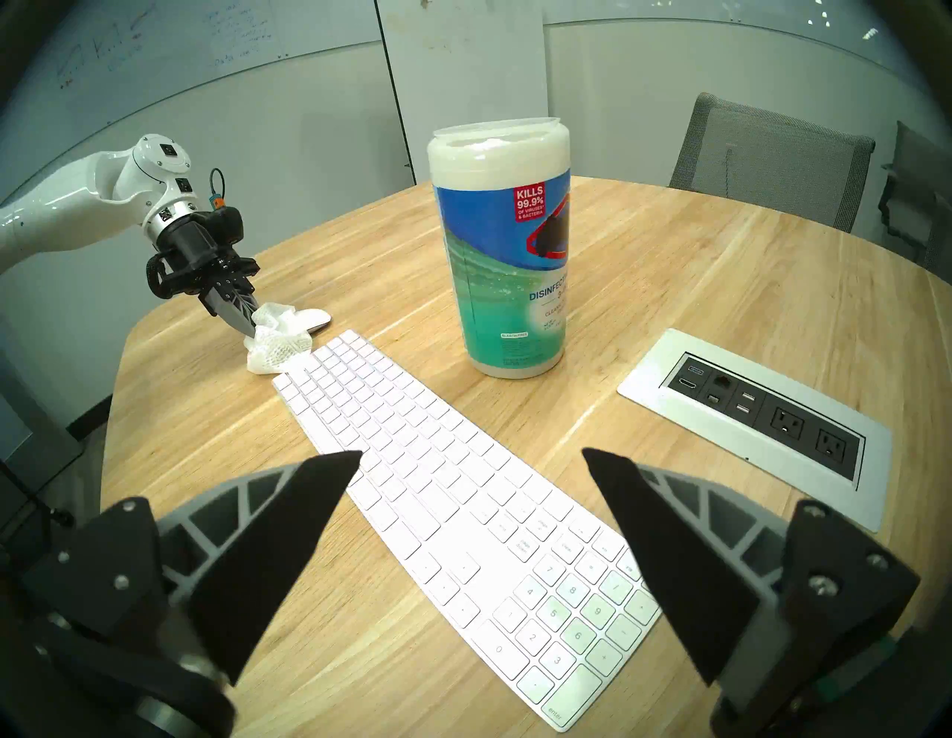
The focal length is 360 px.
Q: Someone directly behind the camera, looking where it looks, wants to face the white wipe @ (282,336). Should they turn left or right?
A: left
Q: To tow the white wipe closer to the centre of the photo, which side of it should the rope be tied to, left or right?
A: right
